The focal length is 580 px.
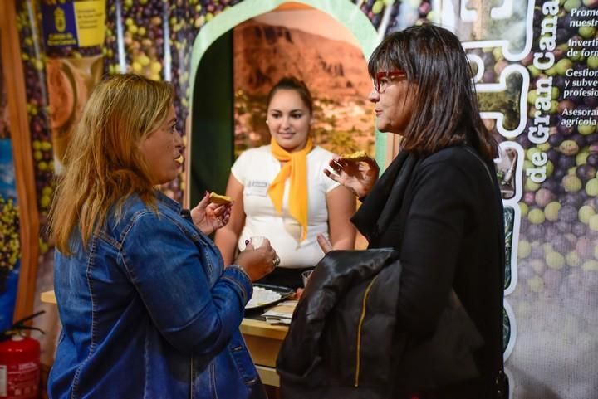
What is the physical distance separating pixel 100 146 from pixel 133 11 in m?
1.84

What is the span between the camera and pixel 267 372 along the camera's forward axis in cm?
194

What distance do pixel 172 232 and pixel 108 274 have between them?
0.54 feet

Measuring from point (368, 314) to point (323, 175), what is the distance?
4.80 feet

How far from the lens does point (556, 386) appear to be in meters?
2.18

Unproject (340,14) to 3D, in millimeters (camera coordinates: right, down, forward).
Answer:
(178, -786, 2443)

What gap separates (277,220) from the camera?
262 cm

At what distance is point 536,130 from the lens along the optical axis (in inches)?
84.3

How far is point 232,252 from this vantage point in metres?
2.74

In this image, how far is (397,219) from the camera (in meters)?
1.25

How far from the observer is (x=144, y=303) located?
3.92ft

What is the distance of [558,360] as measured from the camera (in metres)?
2.17

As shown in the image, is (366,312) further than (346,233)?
No

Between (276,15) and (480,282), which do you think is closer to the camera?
(480,282)

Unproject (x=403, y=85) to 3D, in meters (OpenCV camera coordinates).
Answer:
(0.23, -0.25, 1.29)

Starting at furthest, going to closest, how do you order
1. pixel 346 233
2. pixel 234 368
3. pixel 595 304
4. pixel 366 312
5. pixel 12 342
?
1. pixel 12 342
2. pixel 346 233
3. pixel 595 304
4. pixel 234 368
5. pixel 366 312

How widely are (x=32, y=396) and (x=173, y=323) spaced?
2.37 m

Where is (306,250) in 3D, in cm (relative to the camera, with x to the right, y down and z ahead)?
(3, 23, 258)

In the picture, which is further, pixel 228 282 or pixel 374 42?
pixel 374 42

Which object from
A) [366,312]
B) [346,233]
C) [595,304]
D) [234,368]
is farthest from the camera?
[346,233]

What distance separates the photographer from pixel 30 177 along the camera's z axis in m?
3.20

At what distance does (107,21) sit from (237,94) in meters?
0.77

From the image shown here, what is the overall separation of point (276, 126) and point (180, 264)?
1550 mm
